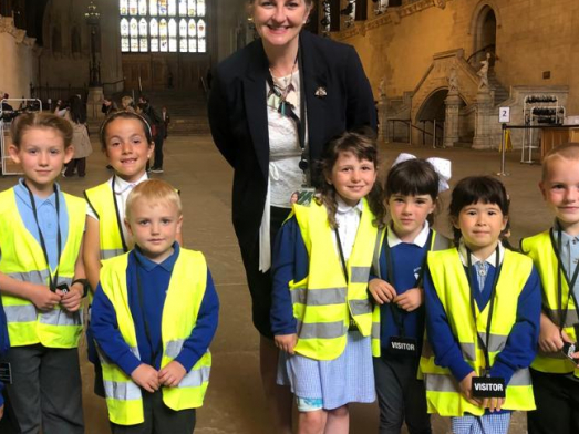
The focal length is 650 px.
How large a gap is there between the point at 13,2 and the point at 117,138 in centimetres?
3334

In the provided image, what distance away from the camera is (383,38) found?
1207 inches

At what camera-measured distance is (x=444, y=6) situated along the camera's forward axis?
25.0m

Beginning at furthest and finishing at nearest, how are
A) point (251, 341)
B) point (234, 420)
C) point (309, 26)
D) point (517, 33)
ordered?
point (309, 26)
point (517, 33)
point (251, 341)
point (234, 420)

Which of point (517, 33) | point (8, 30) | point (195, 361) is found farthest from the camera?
point (8, 30)

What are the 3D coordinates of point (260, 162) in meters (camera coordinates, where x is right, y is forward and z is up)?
(-0.10, 2.19, 0.18)

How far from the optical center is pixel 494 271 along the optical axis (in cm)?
199

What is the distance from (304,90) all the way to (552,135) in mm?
12797

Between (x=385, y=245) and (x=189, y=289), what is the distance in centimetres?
65

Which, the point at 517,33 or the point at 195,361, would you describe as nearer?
the point at 195,361

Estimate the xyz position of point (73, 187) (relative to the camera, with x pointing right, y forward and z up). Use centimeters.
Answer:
(-331, 985, 45)

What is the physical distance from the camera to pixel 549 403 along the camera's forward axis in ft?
6.73

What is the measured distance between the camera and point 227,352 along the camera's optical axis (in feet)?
12.0

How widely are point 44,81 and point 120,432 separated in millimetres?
39799

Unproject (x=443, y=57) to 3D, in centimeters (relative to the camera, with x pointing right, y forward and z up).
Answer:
(511, 2210, 533)

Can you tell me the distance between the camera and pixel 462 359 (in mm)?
1951

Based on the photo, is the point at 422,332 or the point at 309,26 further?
the point at 309,26

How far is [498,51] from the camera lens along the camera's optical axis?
21.9 m

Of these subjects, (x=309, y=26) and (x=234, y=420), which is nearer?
(x=234, y=420)

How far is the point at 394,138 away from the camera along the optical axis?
26.3 metres

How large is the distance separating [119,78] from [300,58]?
39649mm

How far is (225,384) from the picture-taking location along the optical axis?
322 cm

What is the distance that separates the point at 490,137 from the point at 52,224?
1884 centimetres
